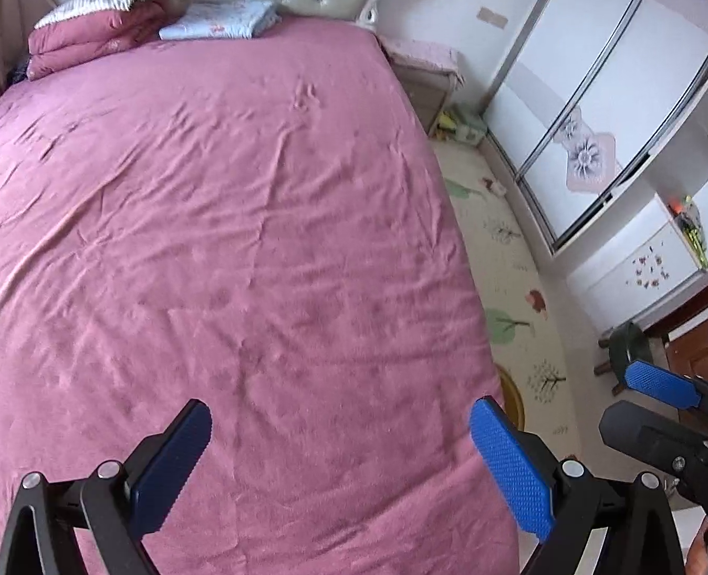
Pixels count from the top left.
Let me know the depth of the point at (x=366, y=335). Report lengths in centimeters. It's roughly 43.4 cm from the lens.
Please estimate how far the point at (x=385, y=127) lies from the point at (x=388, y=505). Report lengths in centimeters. 78.1 cm or so.
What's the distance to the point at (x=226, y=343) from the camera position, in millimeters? That's 376 mm.
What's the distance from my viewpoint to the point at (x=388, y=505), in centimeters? About 31.7 cm.
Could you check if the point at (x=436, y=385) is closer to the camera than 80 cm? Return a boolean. true
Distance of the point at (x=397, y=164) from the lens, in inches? Estimated at 25.8 in.
